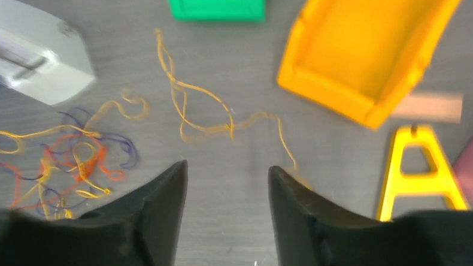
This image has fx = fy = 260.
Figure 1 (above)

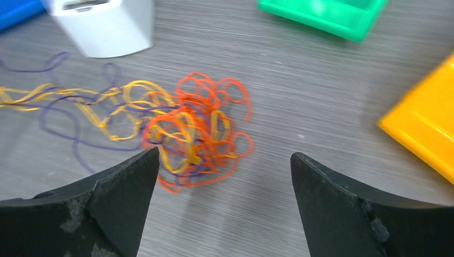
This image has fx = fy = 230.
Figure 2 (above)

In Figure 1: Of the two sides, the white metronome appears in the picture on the left.
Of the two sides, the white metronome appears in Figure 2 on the left.
